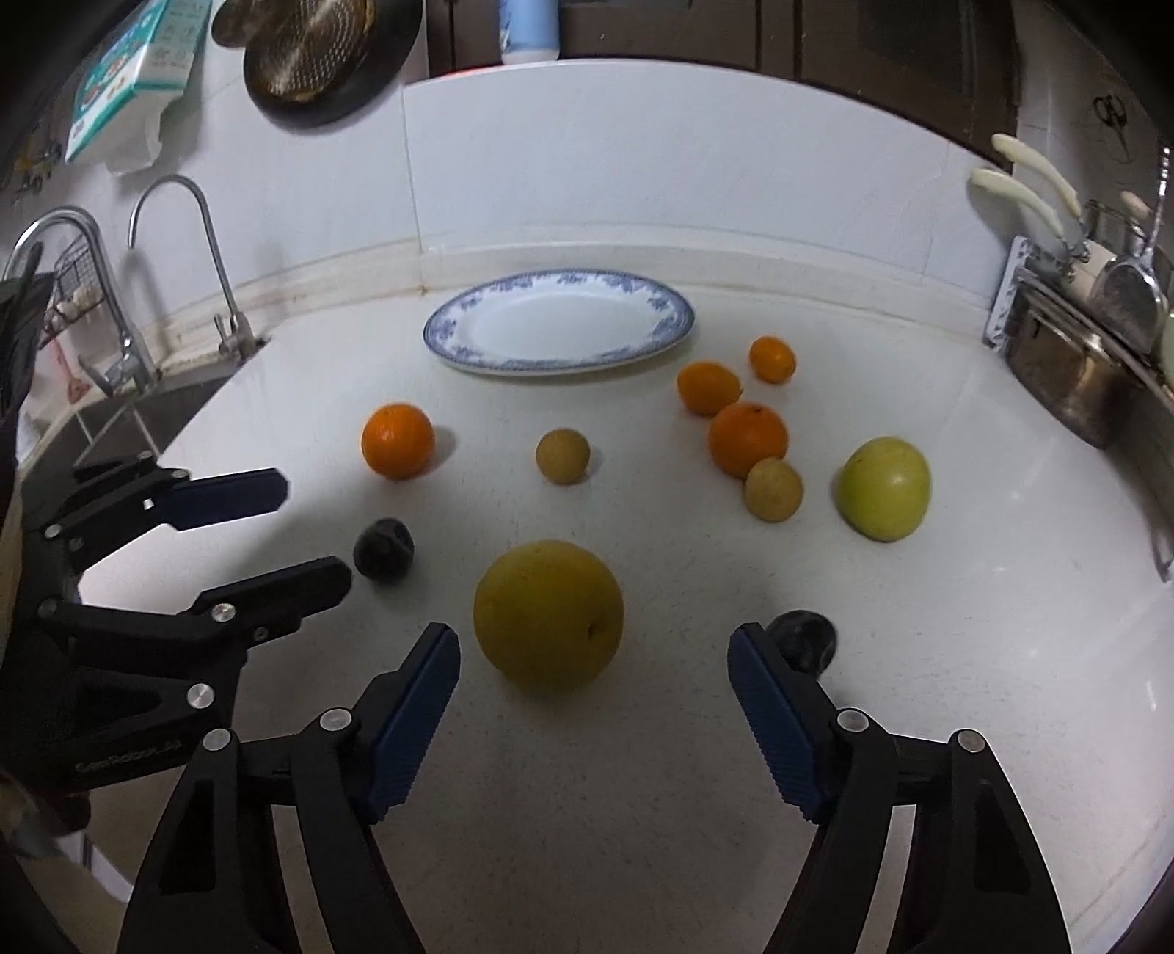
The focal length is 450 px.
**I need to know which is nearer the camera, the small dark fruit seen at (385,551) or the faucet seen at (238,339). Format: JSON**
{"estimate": "small dark fruit"}

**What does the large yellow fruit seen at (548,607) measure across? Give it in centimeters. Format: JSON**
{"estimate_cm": 4.6}

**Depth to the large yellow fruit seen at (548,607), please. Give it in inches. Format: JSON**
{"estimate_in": 4.9}

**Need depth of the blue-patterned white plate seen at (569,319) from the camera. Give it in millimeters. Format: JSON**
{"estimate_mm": 354}

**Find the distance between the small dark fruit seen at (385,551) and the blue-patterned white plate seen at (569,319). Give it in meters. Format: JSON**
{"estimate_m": 0.263}

